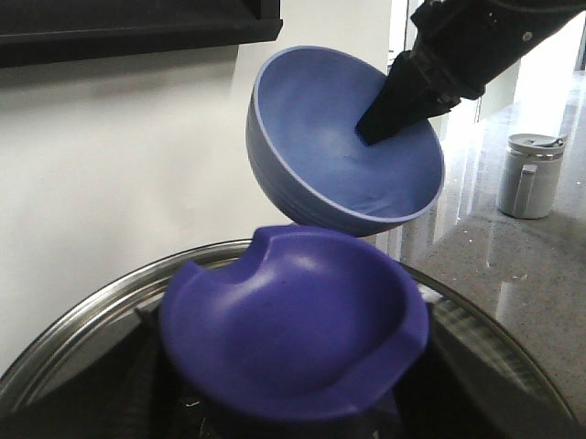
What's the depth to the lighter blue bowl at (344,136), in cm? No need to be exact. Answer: 35 centimetres from the camera.
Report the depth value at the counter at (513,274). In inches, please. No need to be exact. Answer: It's about 24 inches away.
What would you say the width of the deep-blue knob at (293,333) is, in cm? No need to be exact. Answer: Roughly 5 centimetres.
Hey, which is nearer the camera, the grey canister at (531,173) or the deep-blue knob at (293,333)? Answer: Going with the deep-blue knob.
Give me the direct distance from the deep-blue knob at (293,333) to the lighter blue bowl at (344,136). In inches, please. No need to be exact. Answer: The distance is about 11 inches.
